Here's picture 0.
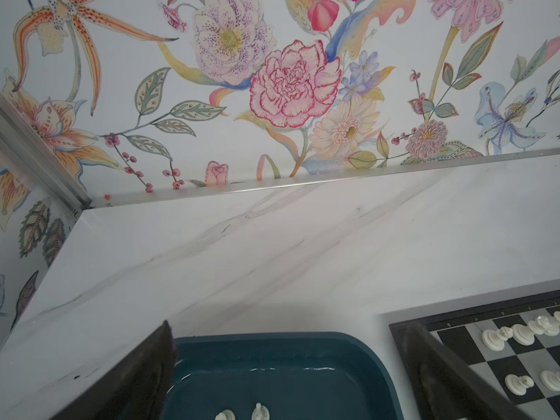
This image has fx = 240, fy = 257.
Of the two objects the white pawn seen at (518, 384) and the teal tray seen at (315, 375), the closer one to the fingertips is the teal tray.
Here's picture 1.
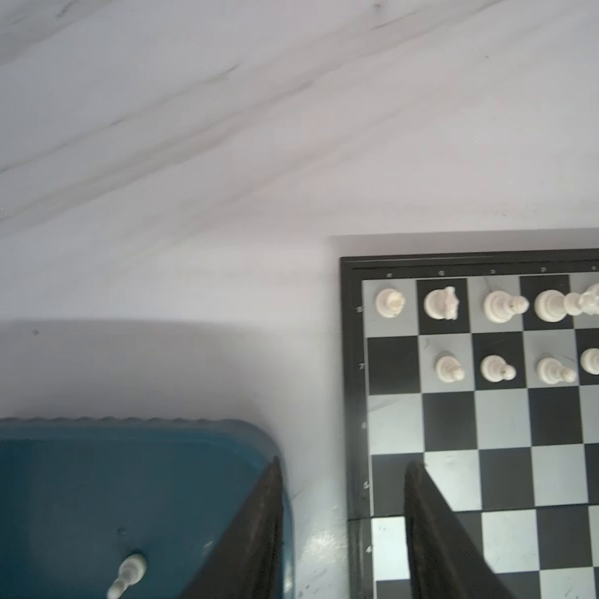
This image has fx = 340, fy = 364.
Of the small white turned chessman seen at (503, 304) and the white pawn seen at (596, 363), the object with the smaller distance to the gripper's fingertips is the small white turned chessman.
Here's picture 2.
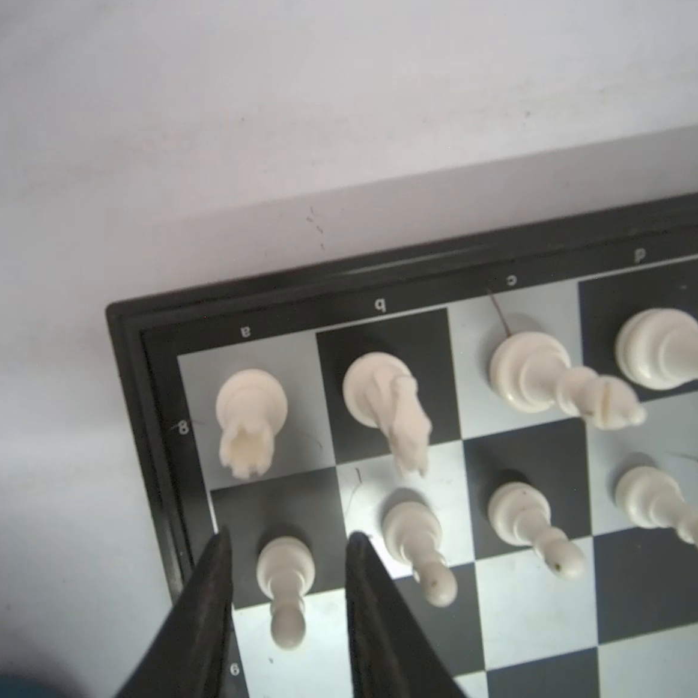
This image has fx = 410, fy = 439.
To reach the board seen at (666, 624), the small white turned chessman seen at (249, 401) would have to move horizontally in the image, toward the right.
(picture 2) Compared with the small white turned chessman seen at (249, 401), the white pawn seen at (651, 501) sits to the right in the photo.
